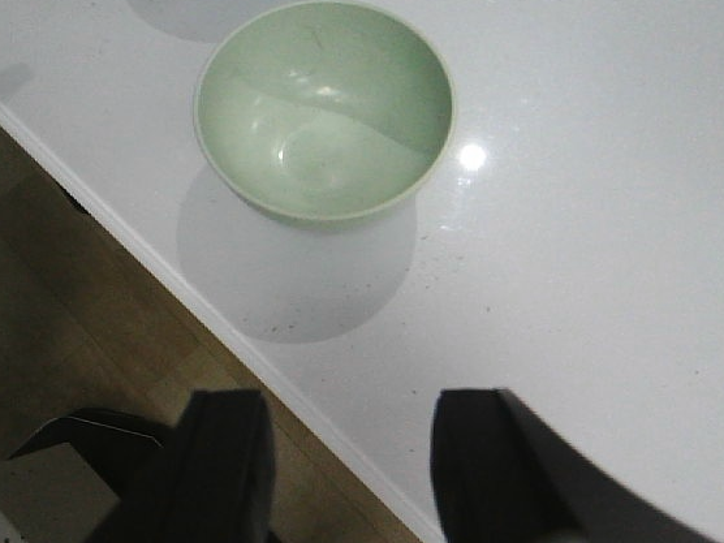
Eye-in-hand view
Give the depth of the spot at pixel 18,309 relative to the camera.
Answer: 114.4 centimetres
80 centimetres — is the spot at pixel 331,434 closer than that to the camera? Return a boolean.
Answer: true
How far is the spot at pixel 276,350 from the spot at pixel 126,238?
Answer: 11.1 centimetres
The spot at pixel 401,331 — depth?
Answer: 35.0 centimetres
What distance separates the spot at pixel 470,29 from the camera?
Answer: 42.6 centimetres
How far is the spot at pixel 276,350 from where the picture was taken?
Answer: 34.4 centimetres
